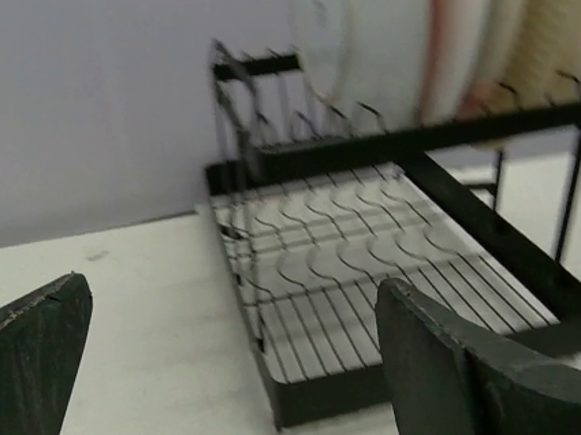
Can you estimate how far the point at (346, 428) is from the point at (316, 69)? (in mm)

Roughly 282 mm.

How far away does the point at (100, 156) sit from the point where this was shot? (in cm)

The depth is 67.5 cm.

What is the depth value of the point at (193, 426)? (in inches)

That's 17.2 in.

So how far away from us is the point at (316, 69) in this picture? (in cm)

It's about 39.1 cm away.

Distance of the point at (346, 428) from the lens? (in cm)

Approximately 43.4 cm.

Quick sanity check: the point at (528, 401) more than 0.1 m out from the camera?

no

